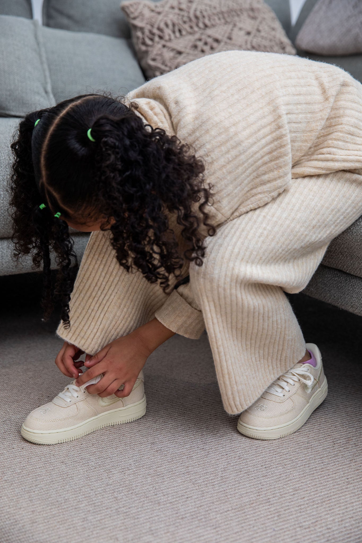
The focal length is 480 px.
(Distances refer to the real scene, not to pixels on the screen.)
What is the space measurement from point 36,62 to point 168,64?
1.25 ft

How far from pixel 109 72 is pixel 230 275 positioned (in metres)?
0.98

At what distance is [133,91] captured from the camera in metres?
0.85

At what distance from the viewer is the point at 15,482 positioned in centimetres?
69

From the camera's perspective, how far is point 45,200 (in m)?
0.71

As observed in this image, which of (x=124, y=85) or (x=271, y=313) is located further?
(x=124, y=85)

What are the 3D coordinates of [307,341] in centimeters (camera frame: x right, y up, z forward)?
(32, -18, 121)

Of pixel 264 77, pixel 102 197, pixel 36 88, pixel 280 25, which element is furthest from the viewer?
pixel 280 25

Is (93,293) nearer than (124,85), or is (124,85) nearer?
(93,293)

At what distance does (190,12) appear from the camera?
58.4 inches

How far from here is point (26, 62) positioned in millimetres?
1306

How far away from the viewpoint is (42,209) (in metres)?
0.74

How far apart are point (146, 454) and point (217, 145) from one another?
496 mm

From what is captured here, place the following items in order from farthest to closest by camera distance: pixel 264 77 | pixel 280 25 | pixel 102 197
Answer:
pixel 280 25
pixel 264 77
pixel 102 197

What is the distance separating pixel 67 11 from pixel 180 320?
129 centimetres

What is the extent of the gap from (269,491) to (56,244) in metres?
0.49

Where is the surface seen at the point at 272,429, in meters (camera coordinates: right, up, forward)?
(0.15, -0.26, 0.80)

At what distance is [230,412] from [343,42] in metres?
1.29

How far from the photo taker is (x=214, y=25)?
148 cm

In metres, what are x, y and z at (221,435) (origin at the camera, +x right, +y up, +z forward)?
(0.07, -0.28, 0.82)

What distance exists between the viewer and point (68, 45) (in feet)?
4.74

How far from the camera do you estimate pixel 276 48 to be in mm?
1522

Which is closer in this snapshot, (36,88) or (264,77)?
(264,77)
